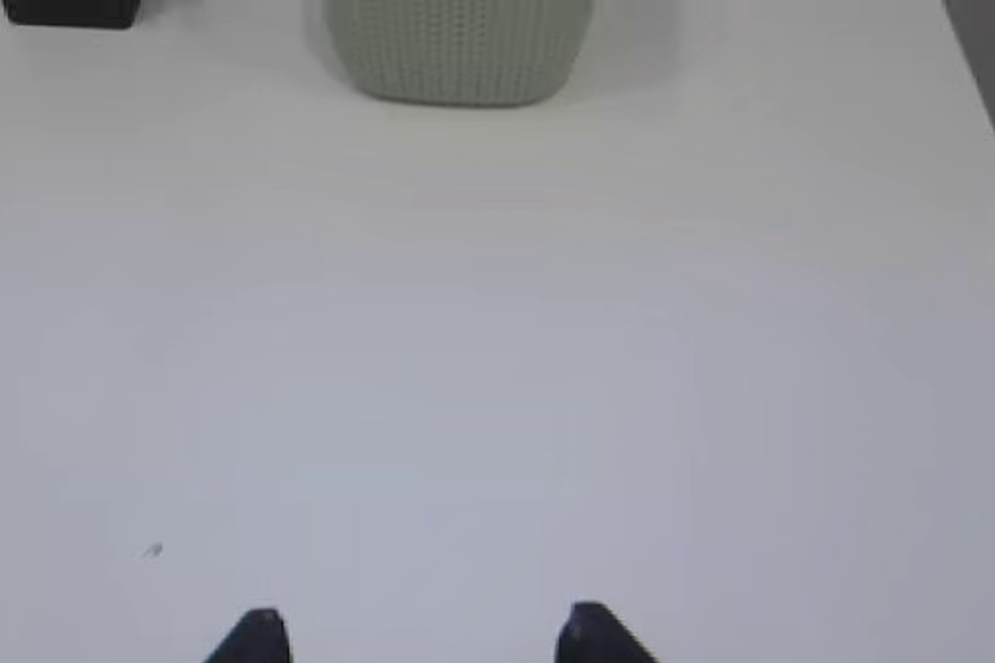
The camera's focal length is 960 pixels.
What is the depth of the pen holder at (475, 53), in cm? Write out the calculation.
Physical size ≈ 12.6 cm
Edges: (339, 53), (577, 53)
Size in pixels = 577 − 339 = 238 px
Depth = focal length × physical size / size in pixels = 960 × 12.6 / 238 = 50.8 cm
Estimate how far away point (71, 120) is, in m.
0.52
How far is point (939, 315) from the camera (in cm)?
43.6
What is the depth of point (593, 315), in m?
0.44
